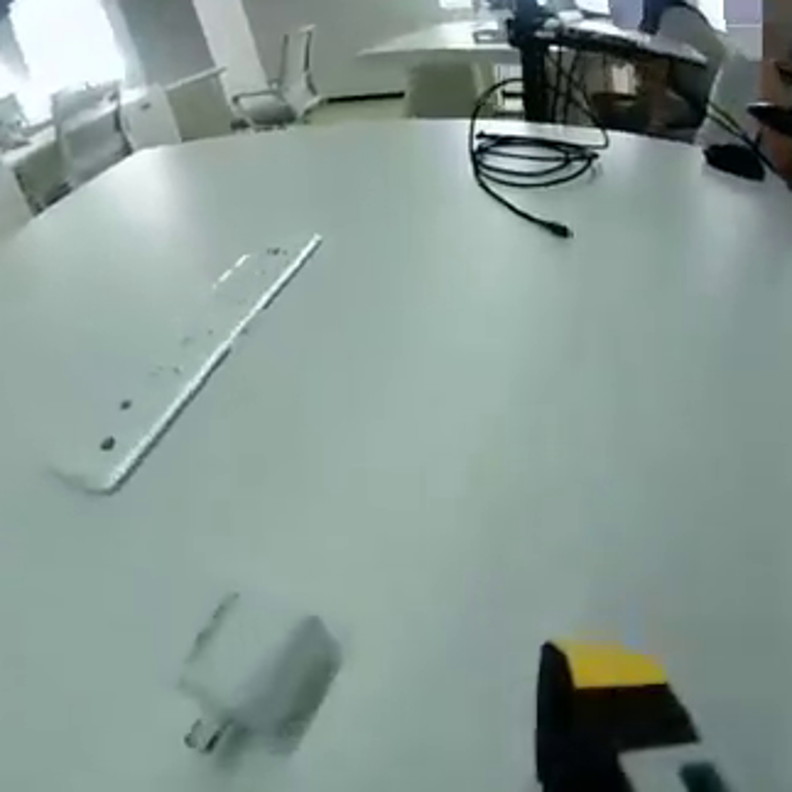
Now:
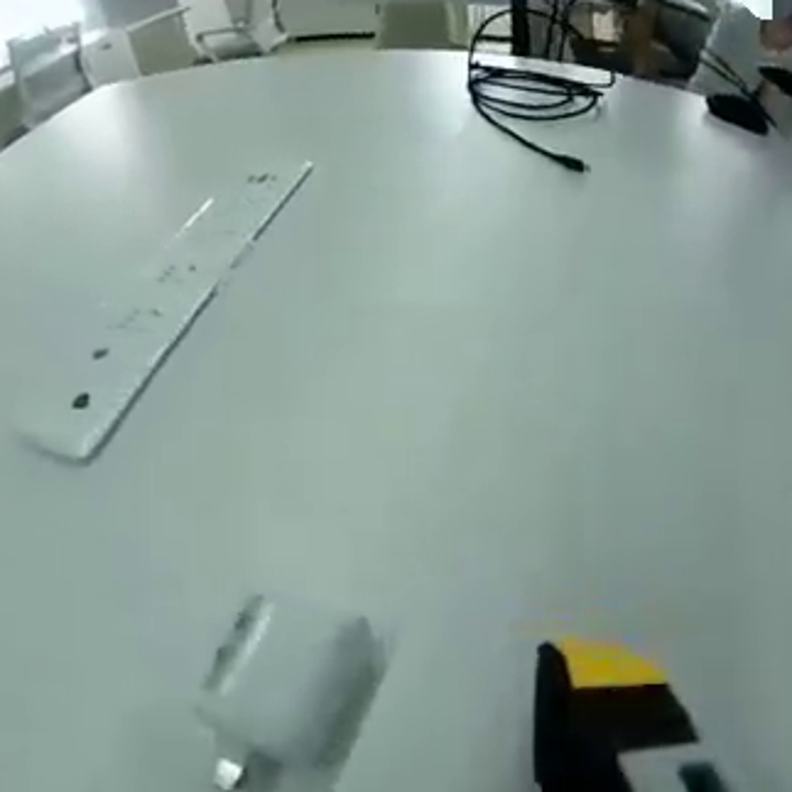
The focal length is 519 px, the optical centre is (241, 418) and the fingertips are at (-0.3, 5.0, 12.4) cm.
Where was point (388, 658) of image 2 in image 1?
[345, 649]
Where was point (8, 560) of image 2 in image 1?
[33, 573]
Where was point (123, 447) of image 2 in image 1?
[141, 482]
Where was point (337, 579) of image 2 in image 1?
[327, 590]
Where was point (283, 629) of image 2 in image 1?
[250, 619]
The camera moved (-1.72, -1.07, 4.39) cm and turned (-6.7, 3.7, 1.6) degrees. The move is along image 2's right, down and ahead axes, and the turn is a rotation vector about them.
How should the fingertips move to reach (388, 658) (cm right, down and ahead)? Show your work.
In image 1: (345, 649)
Lens distortion: large, but it has little effect on this depth
Without the rotation = (345, 649) rotated by (6.7, -3.7, -1.6) degrees = (312, 575)
Parallax in y = 575 − 658 = -83 px
Pixels from centre = 575 − 418 = 157 px
Depth = (focal length × move down − pixels from centre × move ahead) / parallax = (519 × (-1.07) − 157 × 4.39) / (-83) = (-555.33 − 689.23) / (-83) = -1244.56 / (-83) = 15.0 cm
Right of the camera ≈ 4.7 cm
Down from the camera ≈ 7.8 cm
Offset = (right, down, depth) − fingertips = (4.7, 7.8, 15.0) − (-0.3, 5.0, 12.4) = (5.0, 2.8, 2.6) cm
Is that point where the fingertips would close? no
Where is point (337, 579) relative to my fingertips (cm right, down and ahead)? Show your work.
In image 1: (327, 590)
Lens distortion: small
Without the rotation = (327, 590) rotated by (6.7, -3.7, -1.6) degrees = (295, 522)
Parallax in y = 522 − 579 = -57 px
Pixels from centre = 522 − 418 = 104 px
Depth = (focal length × move down − pixels from centre × move ahead) / parallax = (519 × (-1.07) − 104 × 4.39) / (-57) = (-555.33 − 456.56) / (-57) = -1011.89 / (-57) = 17.8 cm
Right of the camera ≈ 3.4 cm
Down from the camera ≈ 5.8 cm
Offset = (right, down, depth) − fingertips = (3.4, 5.8, 17.8) − (-0.3, 5.0, 12.4) = (3.7, 0.8, 5.4) cm
Is that point where the fingertips would close? no
